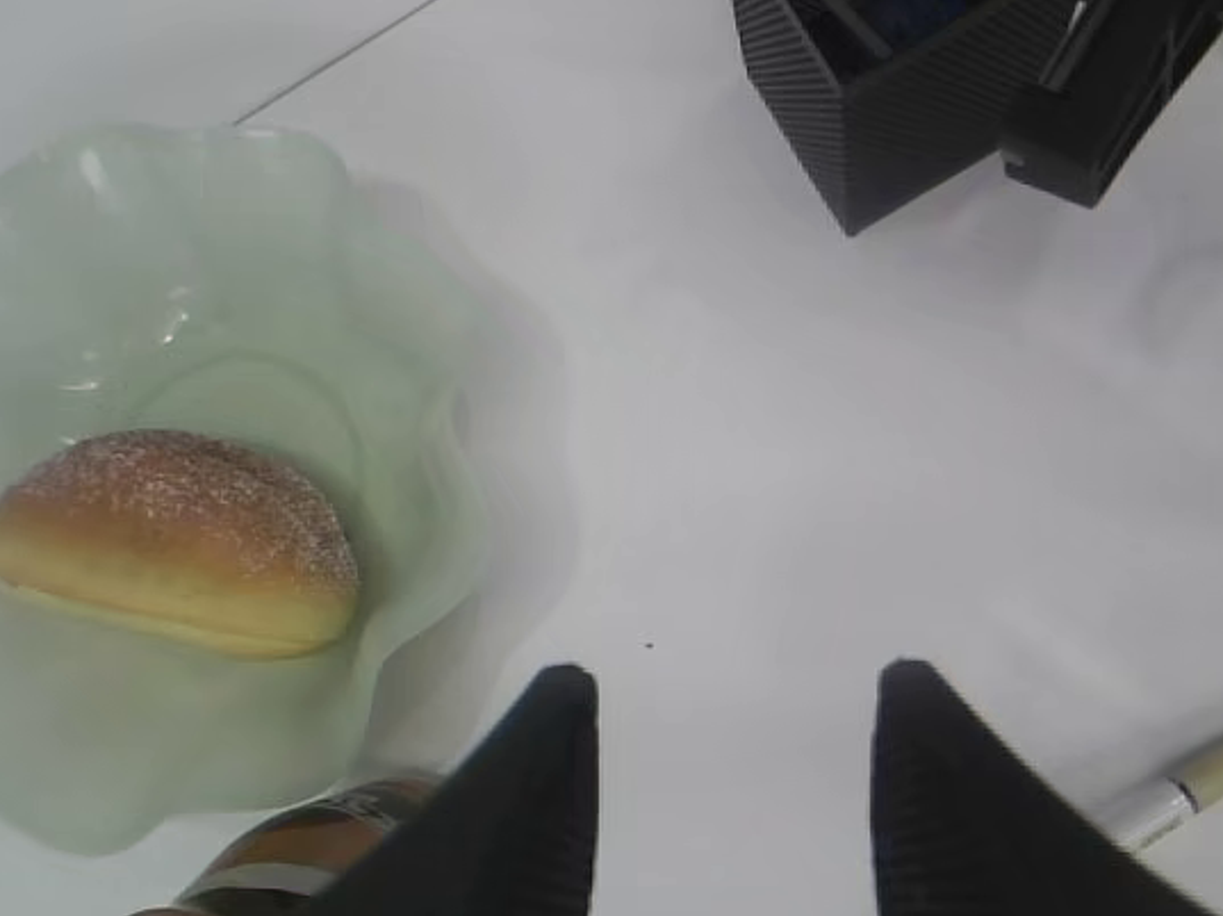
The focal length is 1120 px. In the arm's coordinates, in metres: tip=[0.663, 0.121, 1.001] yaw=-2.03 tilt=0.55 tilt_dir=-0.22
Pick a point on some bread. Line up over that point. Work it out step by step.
Bread: pixel (197, 541)
Where the gripper would land: (825, 671)
Offset right in the picture ≈ -0.176 m
Offset up in the picture ≈ 0.036 m
Picture right, in the arm's axes = (cos(yaw), sin(yaw)) = (cos(-2.03), sin(-2.03)) = (-0.443, -0.896)
Picture up, in the arm's axes = (-sin(yaw), cos(yaw)) = (0.896, -0.443)
Move = offset right * picture right + offset up * picture up = -0.176 * (-0.443, -0.896) + 0.036 * (0.896, -0.443) = (0.110, 0.142) m
Target = tip + move = (0.663, 0.121) + (0.110, 0.142) = (0.773, 0.263) m
Length of the move = sqrt(0.110^2 + 0.142^2) = 0.180 m
Lined up before moving (within 0.02 m)? 0.180 >= 0.02, so no
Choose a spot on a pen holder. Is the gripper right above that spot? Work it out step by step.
Pen holder: pixel (900, 69)
Where the gripper would land: (825, 671)
Offset right in the picture ≈ 0.023 m
Offset up in the picture ≈ 0.146 m
Picture right, in the arm's axes = (cos(yaw), sin(yaw)) = (cos(-2.03), sin(-2.03)) = (-0.443, -0.896)
Picture up, in the arm's axes = (-sin(yaw), cos(yaw)) = (0.896, -0.443)
Move = offset right * picture right + offset up * picture up = 0.023 * (-0.443, -0.896) + 0.146 * (0.896, -0.443) = (0.121, -0.085) m
Target = tip + move = (0.663, 0.121) + (0.121, -0.085) = (0.784, 0.036) m
Length of the move = sqrt(0.121^2 + (-0.085)^2) = 0.148 m
Lined up (within 0.02 m)? 0.148 >= 0.02, so no
